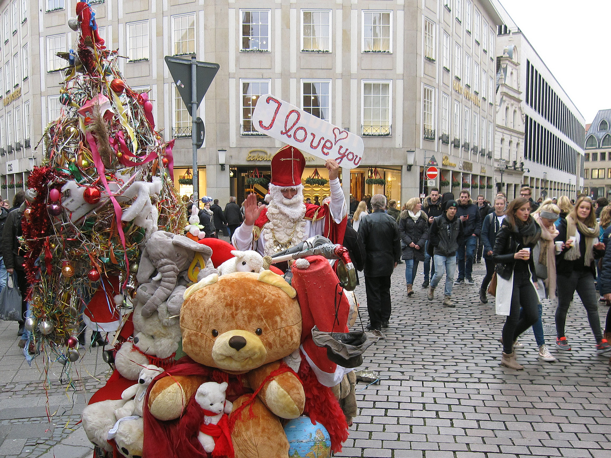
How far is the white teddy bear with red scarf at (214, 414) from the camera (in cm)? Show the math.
Opposite edges: (206, 382), (211, 452)
True span ≈ 34.2 cm
Apparent span = √((211 - 206)² + (452 - 382)²) = 70 px
Focal length ≈ 570 px
Distance from the camera = focal length × true span / apparent span = 570 × 34.2 / 70 = 278.5 cm
